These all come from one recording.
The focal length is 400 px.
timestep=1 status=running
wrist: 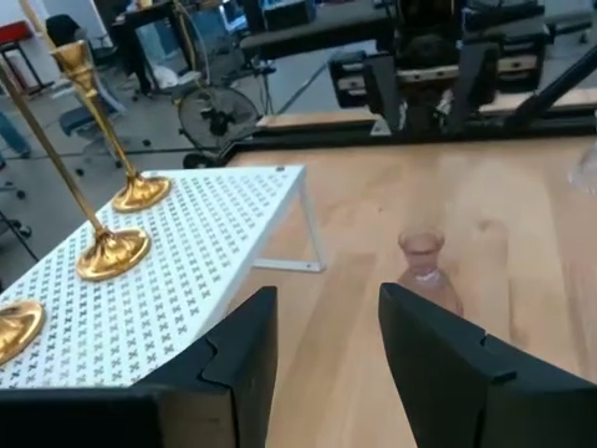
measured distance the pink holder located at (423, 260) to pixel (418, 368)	11 inches
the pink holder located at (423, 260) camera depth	14 inches
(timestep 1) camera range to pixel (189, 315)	11 inches
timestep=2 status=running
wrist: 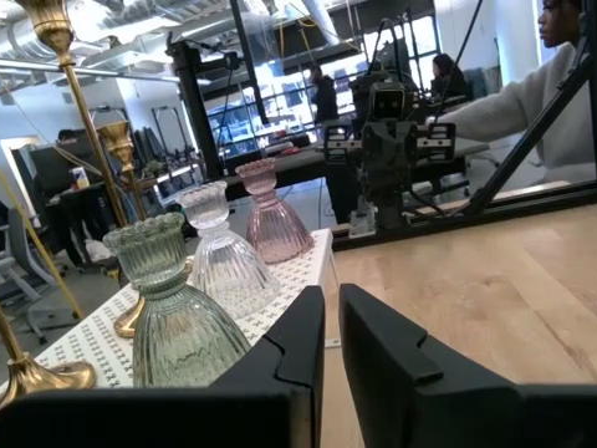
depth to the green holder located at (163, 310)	7 inches
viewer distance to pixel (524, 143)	27 inches
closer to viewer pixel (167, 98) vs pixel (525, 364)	Pixel (525, 364)
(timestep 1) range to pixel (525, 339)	14 inches
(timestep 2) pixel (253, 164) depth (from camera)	15 inches
